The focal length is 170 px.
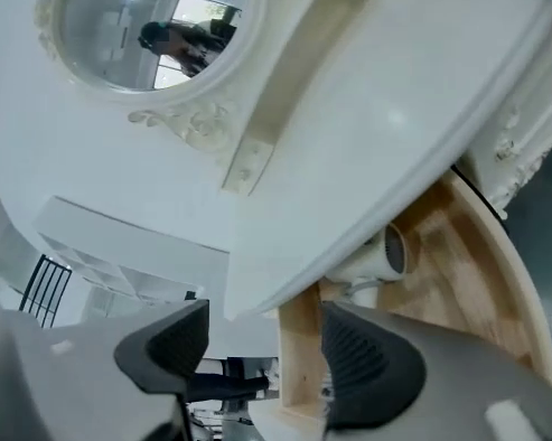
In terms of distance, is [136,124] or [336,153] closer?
[336,153]

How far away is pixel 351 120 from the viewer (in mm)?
159

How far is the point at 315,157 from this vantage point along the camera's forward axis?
0.206m

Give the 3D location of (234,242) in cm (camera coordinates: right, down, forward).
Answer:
(-11.4, 6.1, 45.6)

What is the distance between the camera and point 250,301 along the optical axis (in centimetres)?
25.6

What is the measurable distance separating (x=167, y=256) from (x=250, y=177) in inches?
28.97

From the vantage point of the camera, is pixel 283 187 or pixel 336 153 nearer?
pixel 336 153

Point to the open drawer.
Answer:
[470, 268]

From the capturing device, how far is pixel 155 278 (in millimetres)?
1225

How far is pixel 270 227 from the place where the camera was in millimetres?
273

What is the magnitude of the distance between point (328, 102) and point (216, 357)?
39.67 inches

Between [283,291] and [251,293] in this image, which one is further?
[251,293]

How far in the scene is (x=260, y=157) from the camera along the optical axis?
1.194 feet

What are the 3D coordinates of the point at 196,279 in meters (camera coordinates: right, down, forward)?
(-0.425, 0.320, 0.826)

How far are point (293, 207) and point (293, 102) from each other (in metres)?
0.244

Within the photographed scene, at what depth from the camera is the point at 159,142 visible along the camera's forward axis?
1.451 ft

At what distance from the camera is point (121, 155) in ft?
1.481

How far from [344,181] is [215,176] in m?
0.512
